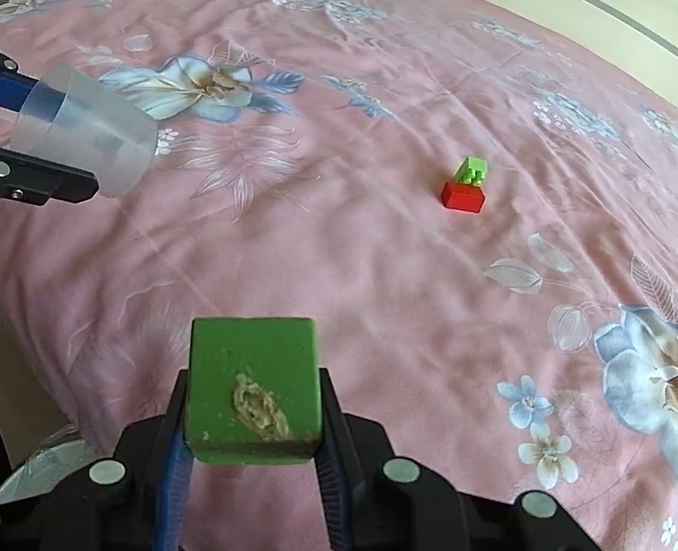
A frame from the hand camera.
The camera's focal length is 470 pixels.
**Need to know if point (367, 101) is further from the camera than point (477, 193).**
yes

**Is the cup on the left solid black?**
No, it's translucent.

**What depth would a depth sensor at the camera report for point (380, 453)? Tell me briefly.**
Roughly 3.4 inches from the viewpoint.

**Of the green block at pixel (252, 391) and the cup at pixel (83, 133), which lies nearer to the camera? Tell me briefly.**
Closer: the green block

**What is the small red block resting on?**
The pink floral bedspread

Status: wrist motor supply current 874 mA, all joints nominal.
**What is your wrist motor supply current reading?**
874 mA

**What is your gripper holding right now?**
My gripper is holding a green block with a worn patch on its face.

